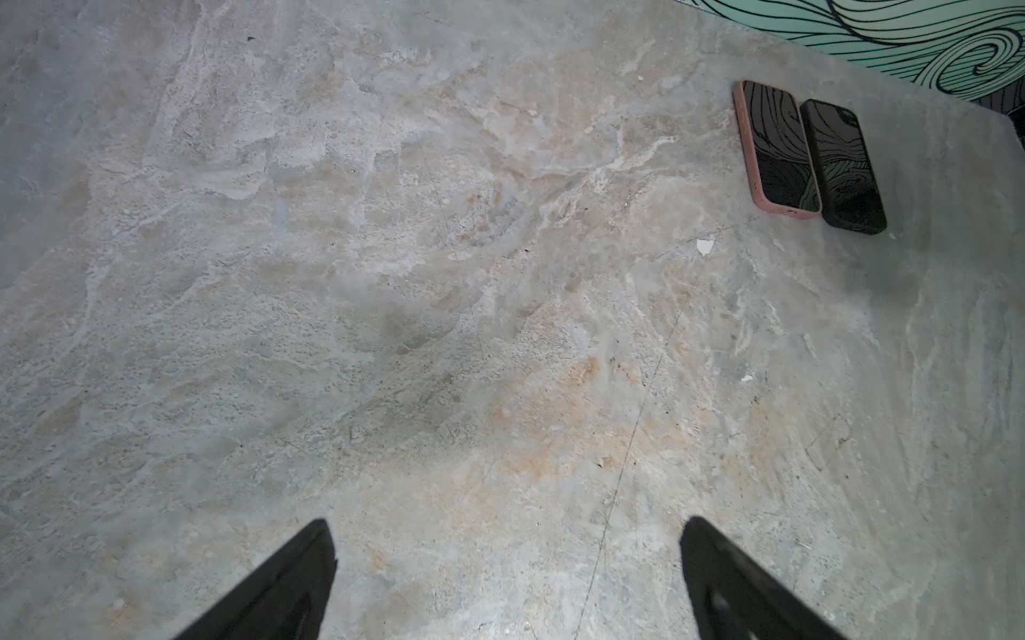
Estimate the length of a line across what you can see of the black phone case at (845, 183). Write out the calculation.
Physical size ≈ 15.0 cm
Edge pixels: (825, 102), (858, 231)
Size in pixels = √((858 − 825)² + (231 − 102)²) = 133 px
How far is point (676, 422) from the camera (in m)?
0.266
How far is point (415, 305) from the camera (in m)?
0.247
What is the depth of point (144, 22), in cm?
26.2
